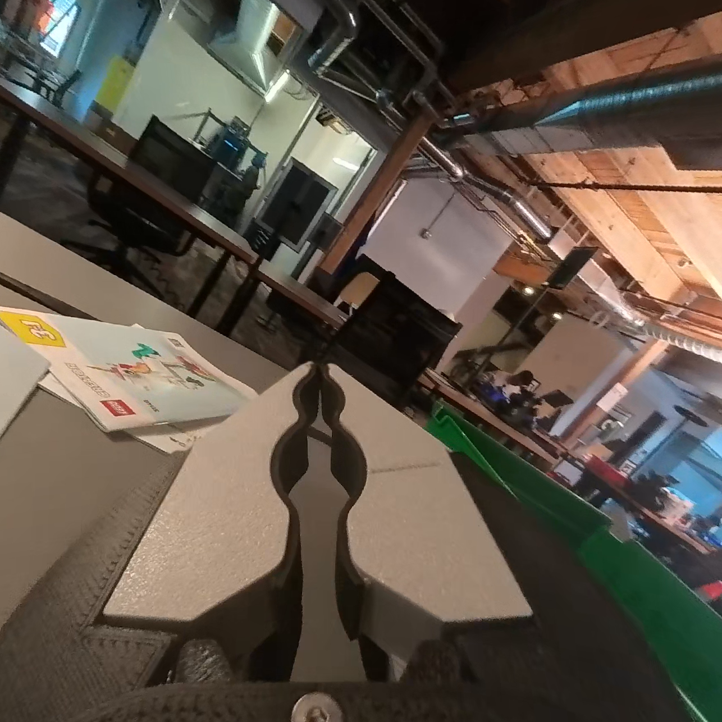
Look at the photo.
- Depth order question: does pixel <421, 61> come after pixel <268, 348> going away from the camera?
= Yes
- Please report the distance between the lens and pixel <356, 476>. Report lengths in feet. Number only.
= 0.3
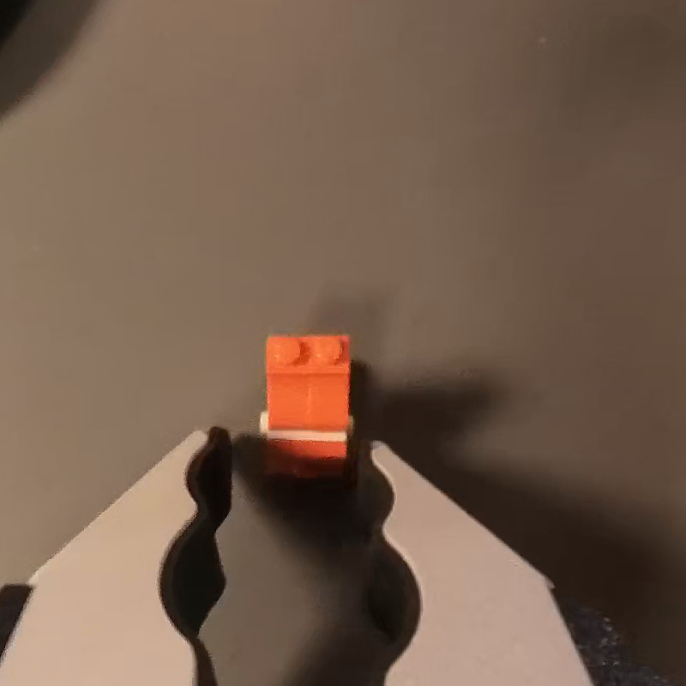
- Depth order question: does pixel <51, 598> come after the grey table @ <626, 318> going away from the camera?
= No
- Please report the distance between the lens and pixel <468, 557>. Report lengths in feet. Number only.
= 0.3
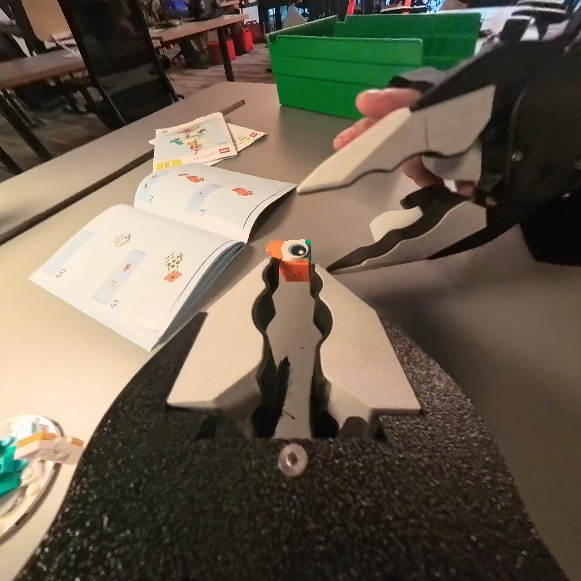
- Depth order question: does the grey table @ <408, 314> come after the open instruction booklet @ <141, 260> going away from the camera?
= No
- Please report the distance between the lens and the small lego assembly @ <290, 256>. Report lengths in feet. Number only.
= 0.5
